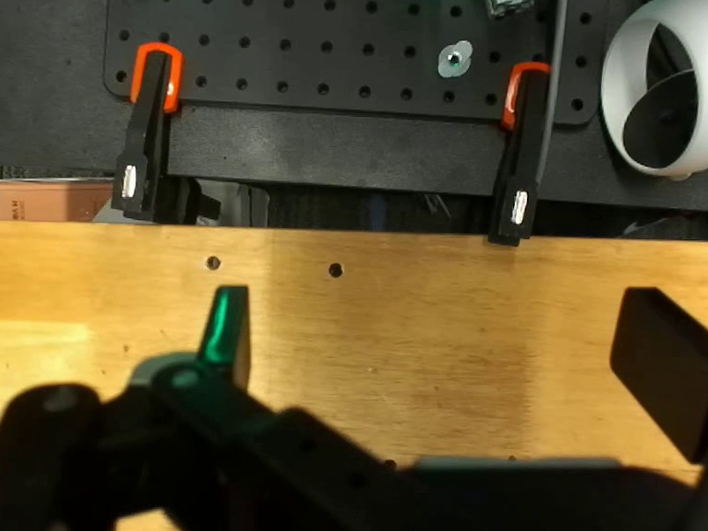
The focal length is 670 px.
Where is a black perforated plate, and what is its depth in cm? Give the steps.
Location: (309, 26)
Edge pixels: (108, 11), (547, 37)
Apparent size = √((547 - 108)² + (37 - 11)²) = 440 px
Actual size ≈ 28.1 cm
Depth = focal length · actual size / apparent size = 670 · 28.1 / 440 = 42.8 cm
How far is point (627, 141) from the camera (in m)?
0.41
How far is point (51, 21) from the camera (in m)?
0.46
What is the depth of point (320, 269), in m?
0.45
